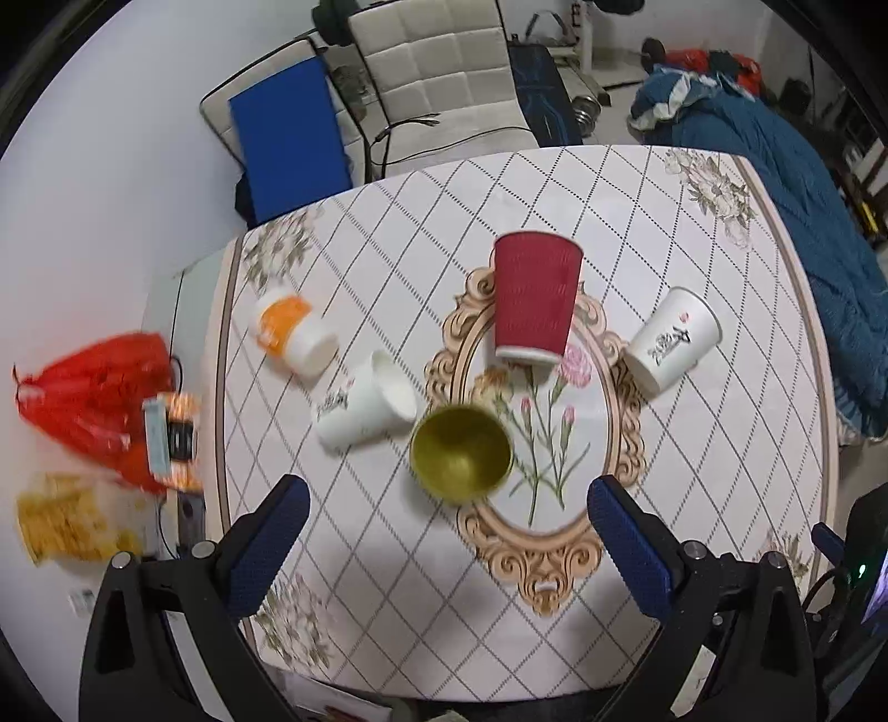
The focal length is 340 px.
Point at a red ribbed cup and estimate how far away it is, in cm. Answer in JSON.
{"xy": [536, 297], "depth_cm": 27.3}
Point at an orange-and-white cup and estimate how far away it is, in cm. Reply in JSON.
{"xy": [292, 334], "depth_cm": 32.0}
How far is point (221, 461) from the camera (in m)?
0.393
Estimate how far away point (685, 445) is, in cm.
28.1
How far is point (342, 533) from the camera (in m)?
0.340
